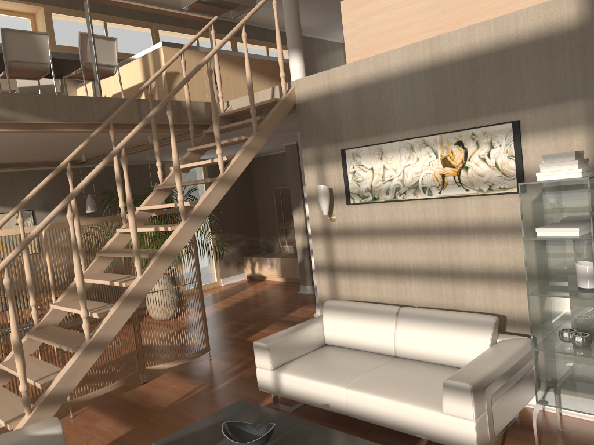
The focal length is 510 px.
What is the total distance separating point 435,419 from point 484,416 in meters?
0.26

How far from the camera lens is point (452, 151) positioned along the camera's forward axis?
3788mm

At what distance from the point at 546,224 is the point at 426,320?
1.03m

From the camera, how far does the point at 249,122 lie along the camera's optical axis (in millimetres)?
4689

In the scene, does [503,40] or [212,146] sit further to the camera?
[212,146]

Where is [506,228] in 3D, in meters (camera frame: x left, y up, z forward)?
(-1.47, -0.04, 3.60)

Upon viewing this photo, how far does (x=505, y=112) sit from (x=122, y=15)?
7.10 meters

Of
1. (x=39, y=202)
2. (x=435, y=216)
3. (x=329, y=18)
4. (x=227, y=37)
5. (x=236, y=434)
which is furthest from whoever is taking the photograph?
(x=329, y=18)

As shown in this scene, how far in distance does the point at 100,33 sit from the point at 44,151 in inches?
113

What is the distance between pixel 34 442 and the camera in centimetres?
272

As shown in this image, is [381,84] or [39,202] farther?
[39,202]

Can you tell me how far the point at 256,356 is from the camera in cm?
393

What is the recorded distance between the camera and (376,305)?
13.1ft

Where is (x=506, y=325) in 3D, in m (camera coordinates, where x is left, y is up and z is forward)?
(-1.50, -0.74, 3.69)

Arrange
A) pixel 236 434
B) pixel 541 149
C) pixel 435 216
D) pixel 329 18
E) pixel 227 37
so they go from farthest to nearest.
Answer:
pixel 329 18
pixel 227 37
pixel 435 216
pixel 541 149
pixel 236 434

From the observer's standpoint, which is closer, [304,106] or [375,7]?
[375,7]

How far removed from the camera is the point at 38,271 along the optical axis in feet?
13.7

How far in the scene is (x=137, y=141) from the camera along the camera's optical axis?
6.30m

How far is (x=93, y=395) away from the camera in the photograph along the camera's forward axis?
444cm

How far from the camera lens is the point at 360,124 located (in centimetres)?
434

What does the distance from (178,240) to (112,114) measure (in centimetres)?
147

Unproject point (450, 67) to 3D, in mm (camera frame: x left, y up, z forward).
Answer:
(-1113, 1126, 3733)

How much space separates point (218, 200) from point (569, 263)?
252 centimetres
